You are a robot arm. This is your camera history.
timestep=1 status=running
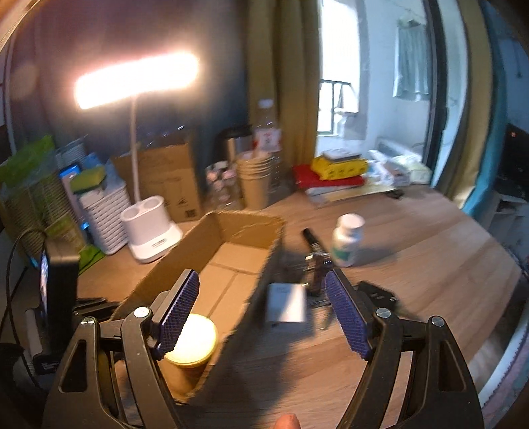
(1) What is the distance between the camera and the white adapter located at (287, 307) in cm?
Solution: 22.3 cm
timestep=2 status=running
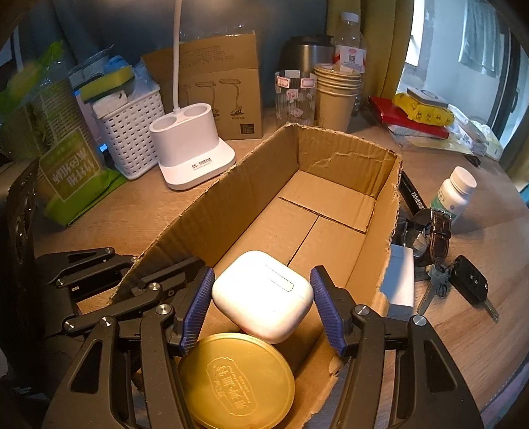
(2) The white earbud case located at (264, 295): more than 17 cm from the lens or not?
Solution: no
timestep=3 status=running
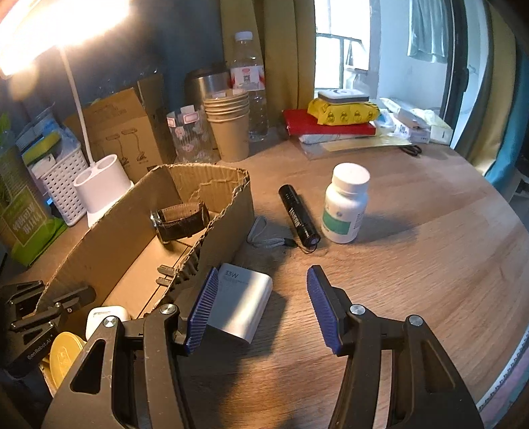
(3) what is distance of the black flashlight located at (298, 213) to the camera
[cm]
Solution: 22.2 cm
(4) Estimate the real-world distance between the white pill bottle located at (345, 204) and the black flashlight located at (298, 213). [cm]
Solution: 6.0 cm
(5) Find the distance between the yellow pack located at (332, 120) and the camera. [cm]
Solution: 33.7 cm
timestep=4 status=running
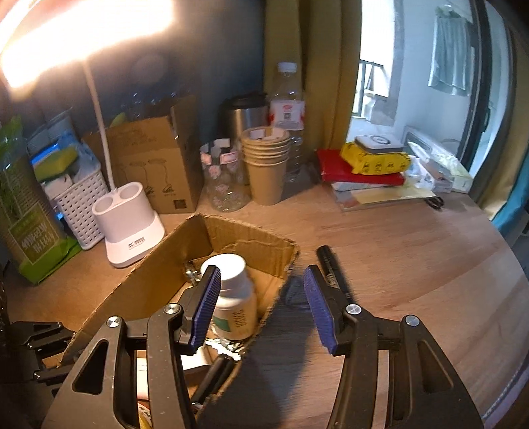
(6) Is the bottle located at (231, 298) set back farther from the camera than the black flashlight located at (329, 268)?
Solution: no
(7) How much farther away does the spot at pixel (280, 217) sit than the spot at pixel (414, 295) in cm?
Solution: 12.5 cm
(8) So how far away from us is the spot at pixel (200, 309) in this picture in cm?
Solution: 7.9 cm
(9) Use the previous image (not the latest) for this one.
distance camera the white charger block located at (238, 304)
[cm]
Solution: 14.4 cm
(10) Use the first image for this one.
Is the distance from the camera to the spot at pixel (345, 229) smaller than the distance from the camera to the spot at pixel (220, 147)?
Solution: yes
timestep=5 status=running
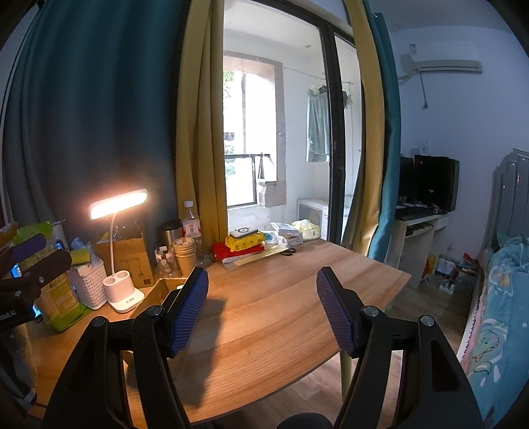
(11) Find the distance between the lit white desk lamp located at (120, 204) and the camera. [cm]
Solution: 36.7 cm
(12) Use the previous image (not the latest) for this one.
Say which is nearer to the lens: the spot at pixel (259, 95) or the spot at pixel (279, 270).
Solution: the spot at pixel (279, 270)
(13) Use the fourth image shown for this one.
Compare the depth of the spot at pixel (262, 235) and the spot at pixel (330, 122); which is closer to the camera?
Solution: the spot at pixel (262, 235)
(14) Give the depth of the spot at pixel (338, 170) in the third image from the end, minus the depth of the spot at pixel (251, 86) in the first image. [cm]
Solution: -22.9 cm
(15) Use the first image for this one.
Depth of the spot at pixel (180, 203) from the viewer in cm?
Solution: 40.3 cm
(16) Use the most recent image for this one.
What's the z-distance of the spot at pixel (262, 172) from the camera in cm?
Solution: 263.5 cm
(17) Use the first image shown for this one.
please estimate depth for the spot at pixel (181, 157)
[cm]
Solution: 34.1 cm
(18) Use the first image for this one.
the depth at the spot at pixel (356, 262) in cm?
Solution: 30.7 cm
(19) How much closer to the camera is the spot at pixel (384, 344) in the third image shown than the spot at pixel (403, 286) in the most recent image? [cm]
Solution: 42.0 cm
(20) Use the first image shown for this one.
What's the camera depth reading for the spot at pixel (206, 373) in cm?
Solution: 11.8 cm
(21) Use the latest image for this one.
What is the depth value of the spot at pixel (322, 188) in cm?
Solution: 276.4 cm
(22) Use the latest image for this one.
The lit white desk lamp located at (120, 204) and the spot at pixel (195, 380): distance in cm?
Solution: 38.3 cm
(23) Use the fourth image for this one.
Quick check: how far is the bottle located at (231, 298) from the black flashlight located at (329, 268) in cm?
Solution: 13.0 cm
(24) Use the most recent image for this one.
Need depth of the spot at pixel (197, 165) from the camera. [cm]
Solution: 68.1 cm
